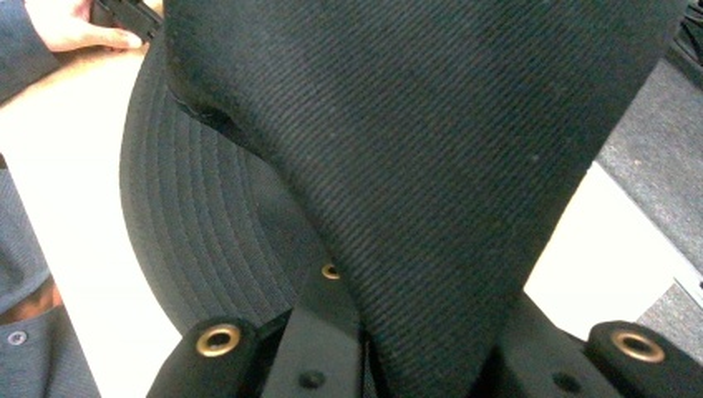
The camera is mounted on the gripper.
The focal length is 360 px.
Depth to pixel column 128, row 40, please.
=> Around 44.8 cm
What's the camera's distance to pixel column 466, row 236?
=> Around 6.1 cm
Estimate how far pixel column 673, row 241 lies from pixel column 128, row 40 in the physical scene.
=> Around 150.2 cm
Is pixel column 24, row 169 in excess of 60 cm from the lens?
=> No
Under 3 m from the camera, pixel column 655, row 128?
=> Yes
